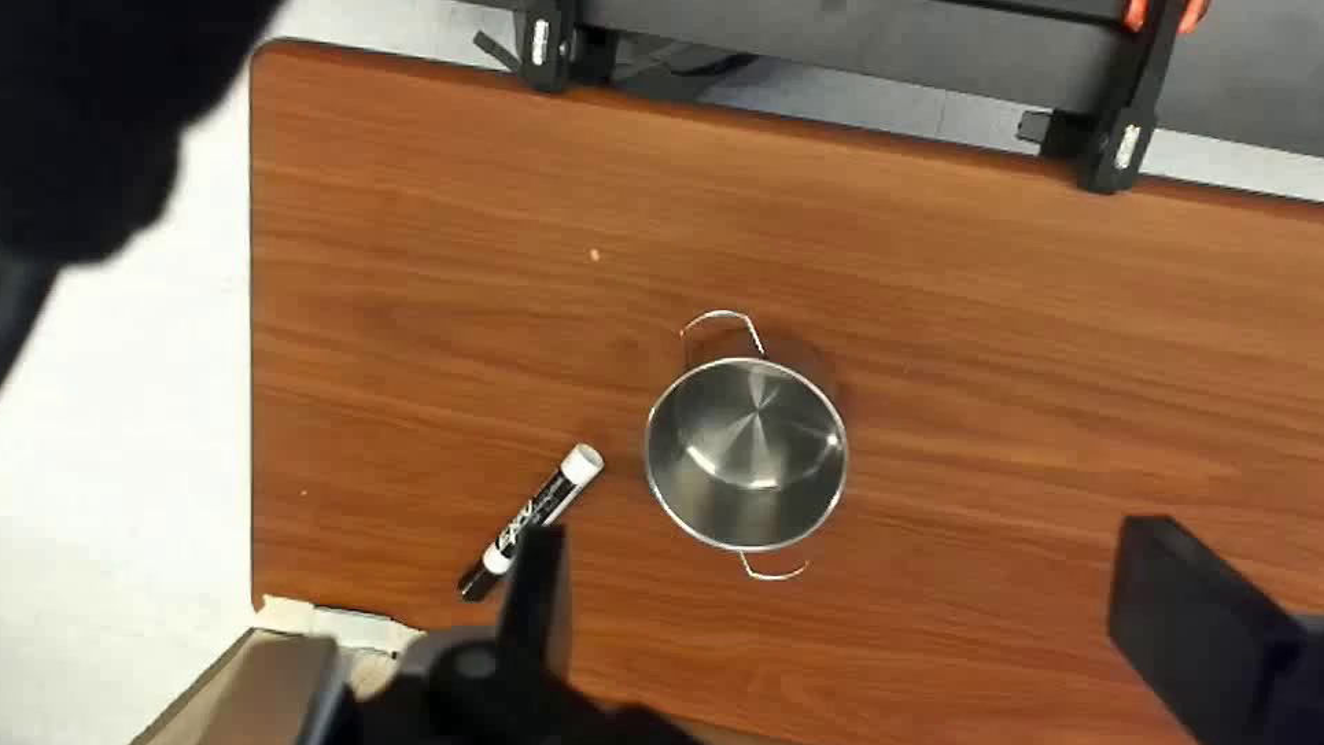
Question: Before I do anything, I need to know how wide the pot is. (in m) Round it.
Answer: 0.10

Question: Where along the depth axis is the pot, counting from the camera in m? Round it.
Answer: 0.52

